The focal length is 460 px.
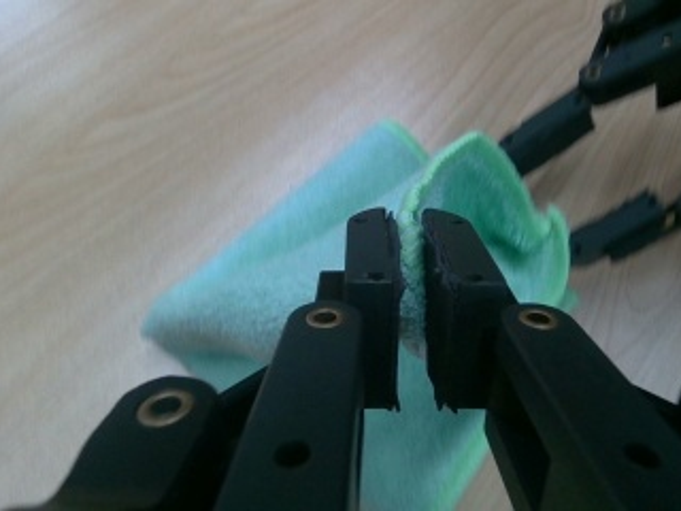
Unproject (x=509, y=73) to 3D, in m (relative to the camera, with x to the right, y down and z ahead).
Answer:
(0.090, -0.097, 0.238)

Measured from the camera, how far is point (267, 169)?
20.6cm

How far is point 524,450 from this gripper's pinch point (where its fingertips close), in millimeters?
54

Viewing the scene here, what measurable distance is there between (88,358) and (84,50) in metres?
0.141

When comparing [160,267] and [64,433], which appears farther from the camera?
[160,267]

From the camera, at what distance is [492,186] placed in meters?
0.159

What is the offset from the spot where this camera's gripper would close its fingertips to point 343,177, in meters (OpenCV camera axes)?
(-0.011, -0.027, 0.080)

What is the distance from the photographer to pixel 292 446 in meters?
0.053

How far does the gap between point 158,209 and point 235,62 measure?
8.2 cm

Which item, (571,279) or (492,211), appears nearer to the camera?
(492,211)

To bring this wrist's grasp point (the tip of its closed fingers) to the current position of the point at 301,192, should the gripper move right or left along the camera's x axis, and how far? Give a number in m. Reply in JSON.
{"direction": "left", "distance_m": 0.028}

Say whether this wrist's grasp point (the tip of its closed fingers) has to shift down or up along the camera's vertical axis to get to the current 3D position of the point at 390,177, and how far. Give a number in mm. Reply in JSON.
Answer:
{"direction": "up", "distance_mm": 27}

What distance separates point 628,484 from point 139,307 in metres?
0.173

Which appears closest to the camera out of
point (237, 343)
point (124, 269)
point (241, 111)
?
point (237, 343)

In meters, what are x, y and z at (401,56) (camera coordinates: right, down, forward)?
(0.031, -0.102, 0.234)

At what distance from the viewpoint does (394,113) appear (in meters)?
0.222

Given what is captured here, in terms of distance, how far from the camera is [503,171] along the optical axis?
0.518ft

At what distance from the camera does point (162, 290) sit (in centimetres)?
18.4

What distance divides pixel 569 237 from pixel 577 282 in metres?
0.049

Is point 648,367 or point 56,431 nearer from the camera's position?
point 56,431

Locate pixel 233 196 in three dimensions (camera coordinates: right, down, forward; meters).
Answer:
(-0.045, -0.025, 0.200)

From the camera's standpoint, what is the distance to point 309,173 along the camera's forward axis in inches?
8.14

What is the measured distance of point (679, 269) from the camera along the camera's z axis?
20.7cm

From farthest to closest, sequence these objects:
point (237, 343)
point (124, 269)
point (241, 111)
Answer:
1. point (241, 111)
2. point (124, 269)
3. point (237, 343)

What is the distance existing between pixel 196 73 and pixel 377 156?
97mm

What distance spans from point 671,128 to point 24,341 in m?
0.314

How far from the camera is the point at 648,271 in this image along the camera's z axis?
0.205 m
